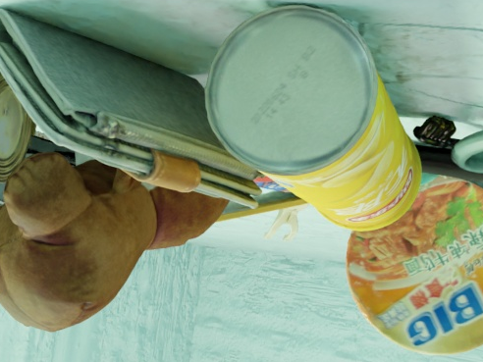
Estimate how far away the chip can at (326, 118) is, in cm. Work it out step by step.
Opposite edges: (219, 48), (421, 183)
True size across the view ≈ 12.1 cm
Apparent size = √((421 − 219)² + (183 − 48)²) = 243 px
Focal length ≈ 900 px
Depth = focal length × true size / apparent size = 900 × 12.1 / 243 = 44.8 cm
